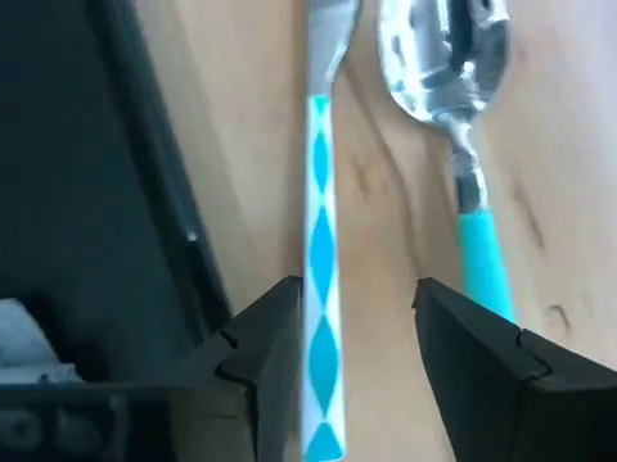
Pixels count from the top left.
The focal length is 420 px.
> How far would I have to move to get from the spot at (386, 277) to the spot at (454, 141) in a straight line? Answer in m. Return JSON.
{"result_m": 0.051}
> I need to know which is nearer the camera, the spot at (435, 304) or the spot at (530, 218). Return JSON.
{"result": "spot at (435, 304)"}
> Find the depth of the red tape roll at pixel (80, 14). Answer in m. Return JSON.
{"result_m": null}
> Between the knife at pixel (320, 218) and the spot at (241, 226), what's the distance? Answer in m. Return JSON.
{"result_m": 0.030}
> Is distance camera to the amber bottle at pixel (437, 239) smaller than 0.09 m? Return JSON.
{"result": null}
